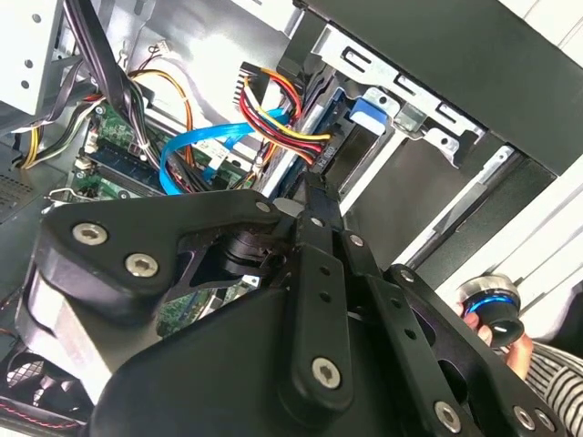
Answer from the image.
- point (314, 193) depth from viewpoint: 148 millimetres
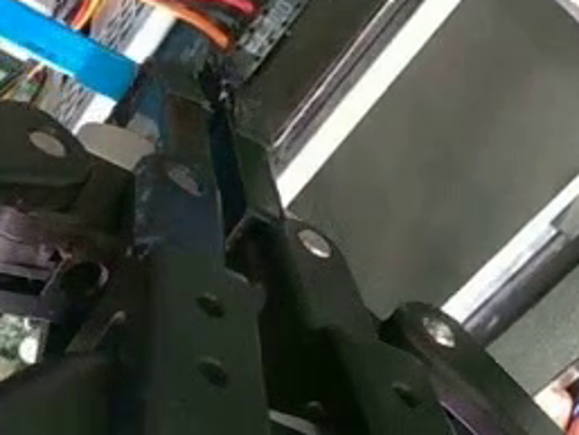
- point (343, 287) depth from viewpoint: 122 millimetres
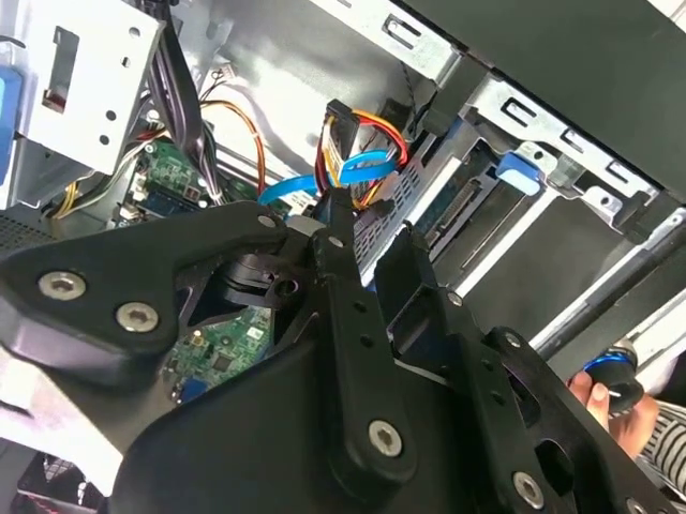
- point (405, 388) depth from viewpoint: 85 millimetres
